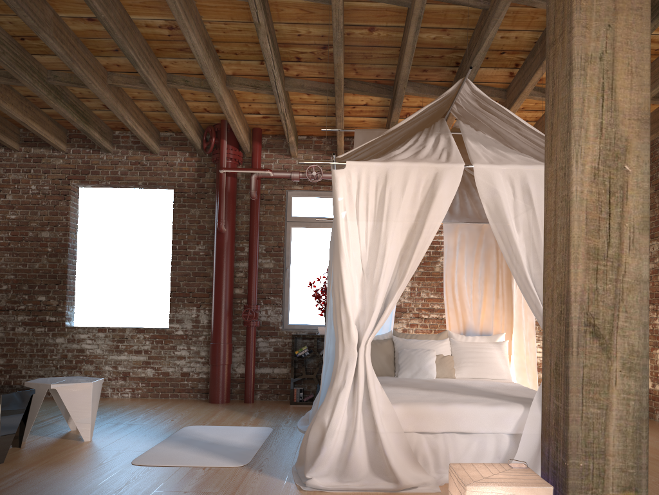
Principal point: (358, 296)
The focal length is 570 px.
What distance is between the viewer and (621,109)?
2.04 metres

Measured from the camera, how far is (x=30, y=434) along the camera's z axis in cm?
493

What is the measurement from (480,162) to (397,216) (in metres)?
0.66

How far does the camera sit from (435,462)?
3.74 meters

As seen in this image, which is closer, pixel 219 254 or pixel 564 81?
pixel 564 81

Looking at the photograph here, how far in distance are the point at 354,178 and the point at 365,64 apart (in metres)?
2.20

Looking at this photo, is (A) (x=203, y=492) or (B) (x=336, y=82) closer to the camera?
(A) (x=203, y=492)

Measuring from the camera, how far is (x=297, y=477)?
3773 mm

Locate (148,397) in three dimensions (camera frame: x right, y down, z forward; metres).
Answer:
(-2.62, 1.26, 7.11)

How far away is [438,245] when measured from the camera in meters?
7.26

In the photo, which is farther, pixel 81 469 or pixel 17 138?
pixel 17 138

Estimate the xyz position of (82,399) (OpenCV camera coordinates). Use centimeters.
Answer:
(-228, 85, 470)

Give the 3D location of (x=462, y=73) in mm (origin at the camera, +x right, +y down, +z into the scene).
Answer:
(955, -2057, 5232)

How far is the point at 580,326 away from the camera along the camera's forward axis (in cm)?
201

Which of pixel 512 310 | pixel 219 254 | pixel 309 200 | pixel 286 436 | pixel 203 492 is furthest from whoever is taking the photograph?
pixel 309 200

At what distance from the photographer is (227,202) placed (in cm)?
691

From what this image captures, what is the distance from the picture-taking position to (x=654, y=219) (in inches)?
249

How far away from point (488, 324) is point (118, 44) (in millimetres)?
4267

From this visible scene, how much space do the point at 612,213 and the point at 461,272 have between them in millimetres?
3925

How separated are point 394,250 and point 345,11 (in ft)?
7.13

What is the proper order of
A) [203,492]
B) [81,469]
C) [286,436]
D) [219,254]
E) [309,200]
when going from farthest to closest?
[309,200]
[219,254]
[286,436]
[81,469]
[203,492]

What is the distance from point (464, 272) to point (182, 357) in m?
3.67

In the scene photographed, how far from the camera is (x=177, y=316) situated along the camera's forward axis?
7.16m
